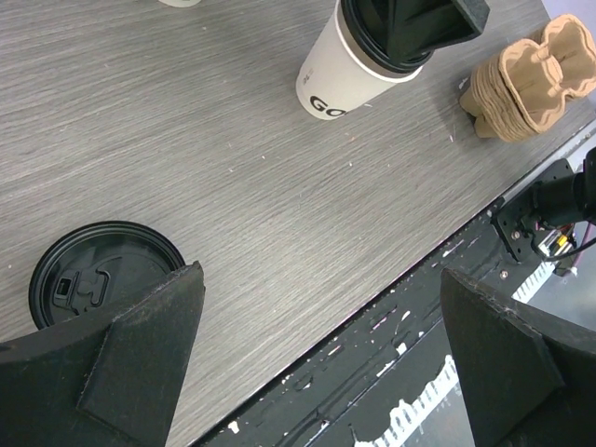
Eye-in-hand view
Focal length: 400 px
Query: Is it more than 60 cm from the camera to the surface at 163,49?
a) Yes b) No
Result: b
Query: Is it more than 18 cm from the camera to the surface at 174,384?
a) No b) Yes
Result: a
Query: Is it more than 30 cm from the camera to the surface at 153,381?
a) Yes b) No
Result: b
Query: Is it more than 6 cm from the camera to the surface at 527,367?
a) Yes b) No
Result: a
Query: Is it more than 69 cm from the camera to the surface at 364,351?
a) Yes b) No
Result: b
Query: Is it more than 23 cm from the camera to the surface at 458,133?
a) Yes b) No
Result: a
